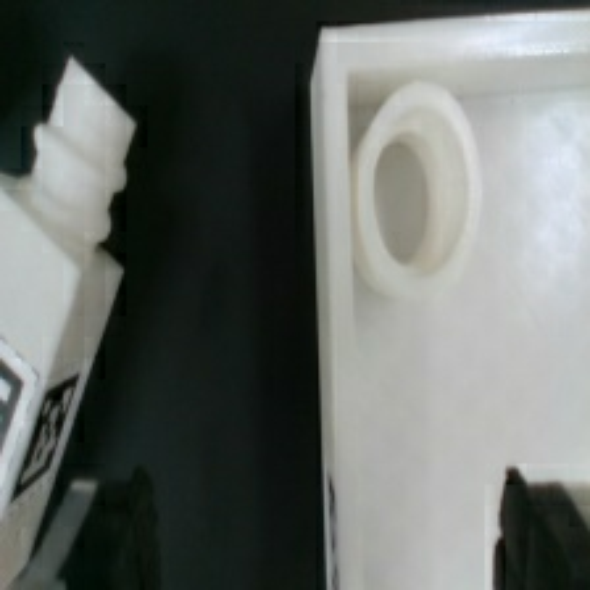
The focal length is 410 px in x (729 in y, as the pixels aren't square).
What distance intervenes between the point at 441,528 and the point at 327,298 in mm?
66

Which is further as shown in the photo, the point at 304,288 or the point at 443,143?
the point at 304,288

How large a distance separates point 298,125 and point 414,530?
86mm

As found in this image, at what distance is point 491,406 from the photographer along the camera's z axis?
142 millimetres

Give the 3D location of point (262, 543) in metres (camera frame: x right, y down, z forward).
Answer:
(-0.012, 0.047, 0.138)

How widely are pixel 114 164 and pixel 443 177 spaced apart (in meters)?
0.094

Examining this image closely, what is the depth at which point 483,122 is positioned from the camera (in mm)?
140

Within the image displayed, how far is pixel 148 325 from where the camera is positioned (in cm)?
13.6

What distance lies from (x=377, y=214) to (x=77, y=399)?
0.101 meters

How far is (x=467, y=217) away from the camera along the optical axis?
0.111 m

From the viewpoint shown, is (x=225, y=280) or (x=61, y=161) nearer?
(x=61, y=161)

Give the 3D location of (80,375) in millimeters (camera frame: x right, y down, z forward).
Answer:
(-67, 15, 128)

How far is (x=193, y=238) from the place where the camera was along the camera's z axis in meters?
0.136

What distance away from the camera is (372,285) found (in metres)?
0.120

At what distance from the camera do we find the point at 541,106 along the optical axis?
0.464 ft

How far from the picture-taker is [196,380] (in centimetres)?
13.7

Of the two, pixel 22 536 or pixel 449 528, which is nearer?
pixel 22 536

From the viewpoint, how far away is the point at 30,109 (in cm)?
13.4

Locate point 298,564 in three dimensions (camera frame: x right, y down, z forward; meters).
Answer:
(0.000, 0.052, 0.139)

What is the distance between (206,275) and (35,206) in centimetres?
4.8

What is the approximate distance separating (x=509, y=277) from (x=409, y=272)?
4.9 centimetres
